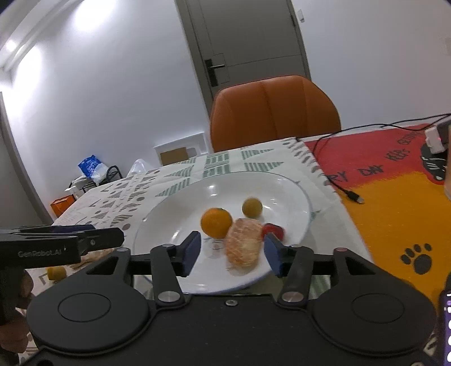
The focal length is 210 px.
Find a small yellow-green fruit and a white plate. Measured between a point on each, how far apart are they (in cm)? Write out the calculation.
Small yellow-green fruit: pixel (252, 207), depth: about 25.7 cm
White plate: pixel (287, 194), depth: about 25.5 cm
Offset across the image: about 4.7 cm
Depth offset = 25.7 - 25.5 = 0.2 cm
Straight-line distance = sqrt(offset across the image^2 + depth offset^2) = sqrt(4.7^2 + 0.2^2) = 4.7 cm
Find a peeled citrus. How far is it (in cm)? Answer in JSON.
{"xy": [244, 246], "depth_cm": 21.1}
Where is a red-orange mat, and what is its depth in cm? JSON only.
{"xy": [394, 202], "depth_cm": 22.7}
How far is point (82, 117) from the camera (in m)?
1.648
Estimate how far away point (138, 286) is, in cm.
20.9
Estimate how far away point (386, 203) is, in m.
0.232
